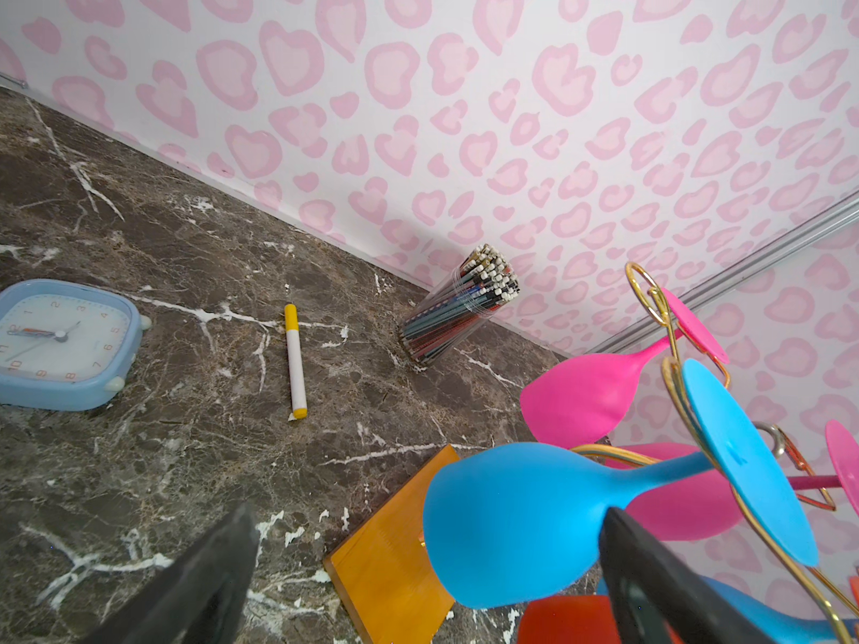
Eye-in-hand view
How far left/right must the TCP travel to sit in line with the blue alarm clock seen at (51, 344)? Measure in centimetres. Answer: left 28.1 cm
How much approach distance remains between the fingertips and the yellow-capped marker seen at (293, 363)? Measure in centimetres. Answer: 29.9 cm
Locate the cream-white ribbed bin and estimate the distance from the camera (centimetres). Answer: I don't see the cream-white ribbed bin anywhere in the frame.
